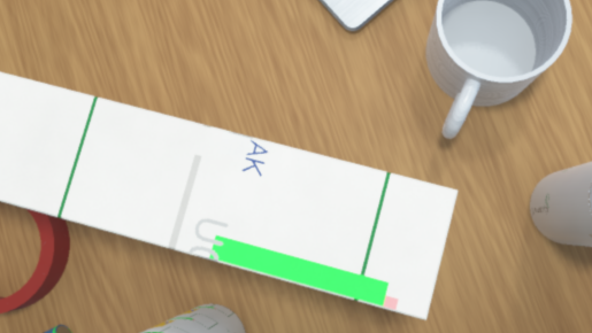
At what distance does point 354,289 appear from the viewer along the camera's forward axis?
26.1 cm

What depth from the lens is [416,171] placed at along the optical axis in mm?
460

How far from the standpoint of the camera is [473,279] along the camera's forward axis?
0.447 meters

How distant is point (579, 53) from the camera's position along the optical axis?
453 mm

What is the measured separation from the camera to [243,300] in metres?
0.467

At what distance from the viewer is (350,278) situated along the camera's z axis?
26.2 centimetres

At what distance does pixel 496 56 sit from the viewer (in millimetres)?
456

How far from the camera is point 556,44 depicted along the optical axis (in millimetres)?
391

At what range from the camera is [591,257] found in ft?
1.438
